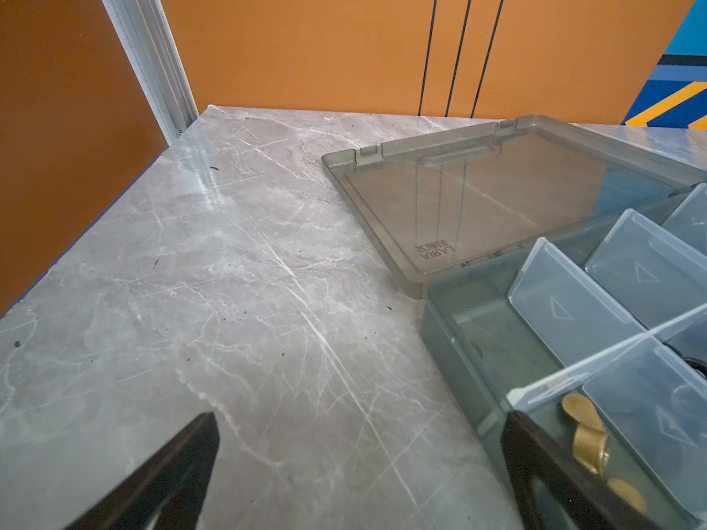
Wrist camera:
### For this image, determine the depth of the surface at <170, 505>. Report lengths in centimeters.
7.8

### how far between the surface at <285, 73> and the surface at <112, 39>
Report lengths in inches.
7.3

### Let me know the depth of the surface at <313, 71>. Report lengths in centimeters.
38.6

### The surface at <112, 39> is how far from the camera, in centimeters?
33.2

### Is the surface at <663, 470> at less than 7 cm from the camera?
No.

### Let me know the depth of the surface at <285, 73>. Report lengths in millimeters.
390

